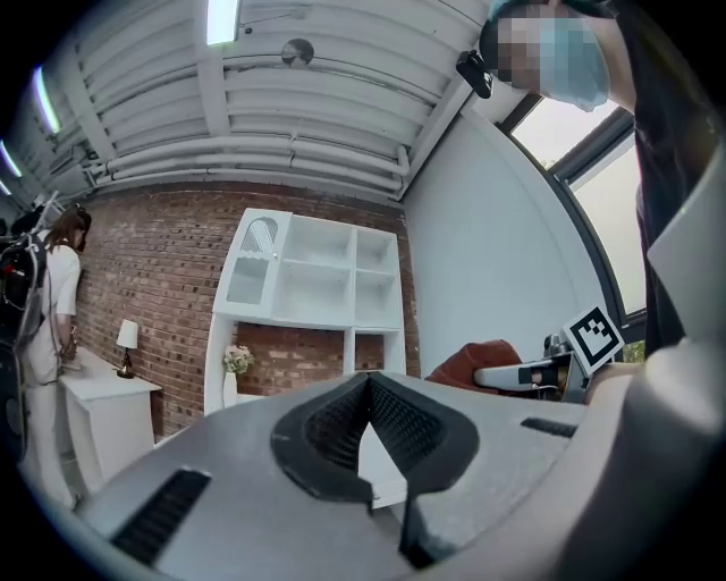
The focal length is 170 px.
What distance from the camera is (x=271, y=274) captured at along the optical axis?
0.819m

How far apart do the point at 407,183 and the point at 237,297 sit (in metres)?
1.631

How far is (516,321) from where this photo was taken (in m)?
0.656

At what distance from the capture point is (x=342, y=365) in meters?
1.079

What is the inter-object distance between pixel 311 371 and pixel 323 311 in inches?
15.75

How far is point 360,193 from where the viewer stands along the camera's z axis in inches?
63.18

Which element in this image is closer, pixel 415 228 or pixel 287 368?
pixel 287 368

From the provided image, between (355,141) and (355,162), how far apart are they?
308mm

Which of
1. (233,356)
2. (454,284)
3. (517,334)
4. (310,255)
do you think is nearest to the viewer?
(517,334)

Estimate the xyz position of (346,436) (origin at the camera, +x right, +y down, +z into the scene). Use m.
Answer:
(-0.010, 0.083, 0.078)

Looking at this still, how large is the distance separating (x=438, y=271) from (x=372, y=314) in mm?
590

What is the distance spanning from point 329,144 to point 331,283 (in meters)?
1.376

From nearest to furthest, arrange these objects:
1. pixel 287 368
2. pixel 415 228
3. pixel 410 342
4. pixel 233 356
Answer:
pixel 233 356 → pixel 287 368 → pixel 410 342 → pixel 415 228

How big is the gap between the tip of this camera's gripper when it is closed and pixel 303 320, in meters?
0.780

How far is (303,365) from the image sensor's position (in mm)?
1009

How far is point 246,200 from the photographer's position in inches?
49.58

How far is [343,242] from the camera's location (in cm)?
122.4

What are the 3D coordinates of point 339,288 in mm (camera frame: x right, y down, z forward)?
(-168, 2, 1177)

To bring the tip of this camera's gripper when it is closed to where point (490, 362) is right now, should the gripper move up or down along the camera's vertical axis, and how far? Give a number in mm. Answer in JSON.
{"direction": "down", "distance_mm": 49}

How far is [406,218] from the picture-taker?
1.727 metres

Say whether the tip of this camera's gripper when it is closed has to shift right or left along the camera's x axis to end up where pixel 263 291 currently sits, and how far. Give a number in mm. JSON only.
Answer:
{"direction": "left", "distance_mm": 506}

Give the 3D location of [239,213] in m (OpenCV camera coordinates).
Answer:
(-1.053, -0.635, 1.203)

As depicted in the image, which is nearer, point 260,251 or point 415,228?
point 260,251

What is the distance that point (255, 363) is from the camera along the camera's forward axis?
923mm

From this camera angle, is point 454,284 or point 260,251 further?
point 454,284

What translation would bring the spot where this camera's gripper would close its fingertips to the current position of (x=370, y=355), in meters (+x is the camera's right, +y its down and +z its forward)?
(0.036, 0.421, 1.051)

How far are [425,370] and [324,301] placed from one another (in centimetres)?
92.9
